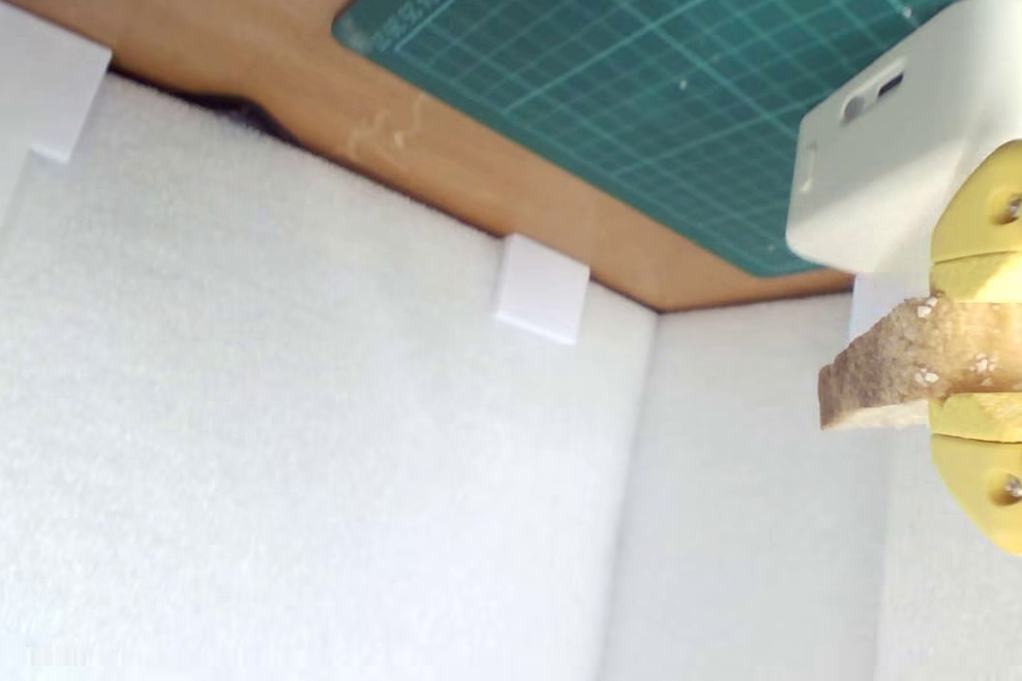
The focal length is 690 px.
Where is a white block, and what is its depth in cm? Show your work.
Location: (543, 277)
Edge pixels: (532, 331), (548, 248)
Span in the image = √((548 - 532)² + (331 - 248)²) = 85 px
Physical span ≈ 6.6 cm
Depth = focal length · physical span / span in the image = 690 · 6.6 / 85 = 53.6 cm
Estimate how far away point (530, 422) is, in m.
0.529
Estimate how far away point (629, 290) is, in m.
0.589
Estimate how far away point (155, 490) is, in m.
0.375
